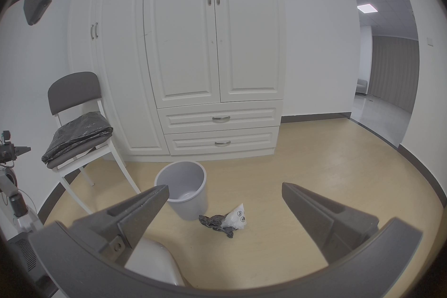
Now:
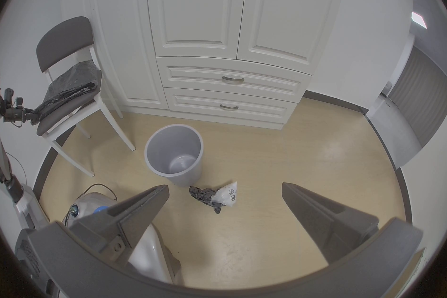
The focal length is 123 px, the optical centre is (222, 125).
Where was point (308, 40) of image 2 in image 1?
[271, 74]
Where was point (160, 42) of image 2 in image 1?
[160, 96]
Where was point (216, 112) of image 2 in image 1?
[212, 150]
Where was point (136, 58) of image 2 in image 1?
[140, 111]
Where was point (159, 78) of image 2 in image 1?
[160, 126]
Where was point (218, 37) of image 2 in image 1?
[204, 88]
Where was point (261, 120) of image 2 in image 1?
[253, 149]
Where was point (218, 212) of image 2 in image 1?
[231, 236]
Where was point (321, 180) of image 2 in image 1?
[325, 185]
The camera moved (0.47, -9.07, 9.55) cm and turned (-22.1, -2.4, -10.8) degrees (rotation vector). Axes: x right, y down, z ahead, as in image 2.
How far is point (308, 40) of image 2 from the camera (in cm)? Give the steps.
Match in image 1: (271, 74)
Lens distortion: too large to triangulate
Estimated depth ~ 39.5 cm
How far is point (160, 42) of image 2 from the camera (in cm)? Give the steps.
Match in image 1: (160, 96)
Lens distortion: too large to triangulate
Estimated depth ~ 46.7 cm
